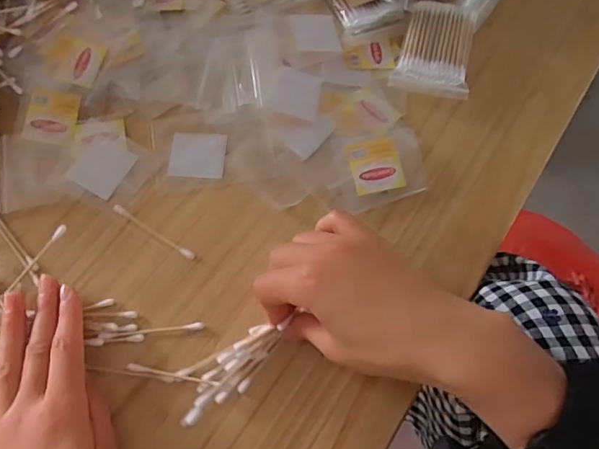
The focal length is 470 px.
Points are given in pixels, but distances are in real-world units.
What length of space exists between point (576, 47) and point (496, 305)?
26.8 centimetres

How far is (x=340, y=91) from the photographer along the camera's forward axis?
387 millimetres

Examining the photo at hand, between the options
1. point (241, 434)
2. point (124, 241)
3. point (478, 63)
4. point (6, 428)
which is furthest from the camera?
point (478, 63)

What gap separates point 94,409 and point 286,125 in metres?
0.235

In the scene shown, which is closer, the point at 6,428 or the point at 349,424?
the point at 6,428

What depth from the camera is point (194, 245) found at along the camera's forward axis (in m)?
0.336

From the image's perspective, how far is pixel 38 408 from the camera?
0.259 metres

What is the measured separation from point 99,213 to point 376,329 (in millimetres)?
215

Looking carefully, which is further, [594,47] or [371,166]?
[594,47]

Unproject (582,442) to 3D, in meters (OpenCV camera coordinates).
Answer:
(0.131, 0.101, 0.219)

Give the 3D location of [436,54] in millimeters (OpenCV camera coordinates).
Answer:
(114, -142, 395)

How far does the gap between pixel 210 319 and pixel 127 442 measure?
8.8 cm

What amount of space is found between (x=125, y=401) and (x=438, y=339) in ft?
0.641

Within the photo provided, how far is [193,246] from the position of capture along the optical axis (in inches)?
13.21

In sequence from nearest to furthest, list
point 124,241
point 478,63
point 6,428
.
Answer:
point 6,428 < point 124,241 < point 478,63

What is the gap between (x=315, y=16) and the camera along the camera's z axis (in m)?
0.406

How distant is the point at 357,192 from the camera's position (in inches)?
14.00

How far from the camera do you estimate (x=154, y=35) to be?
1.273 feet

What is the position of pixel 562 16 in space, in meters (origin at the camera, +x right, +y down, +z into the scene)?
(0.246, -0.195, 0.442)

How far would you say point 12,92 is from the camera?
360 millimetres

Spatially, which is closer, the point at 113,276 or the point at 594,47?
the point at 113,276

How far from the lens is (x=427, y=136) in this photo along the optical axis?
1.259ft

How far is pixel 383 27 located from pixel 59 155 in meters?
0.287
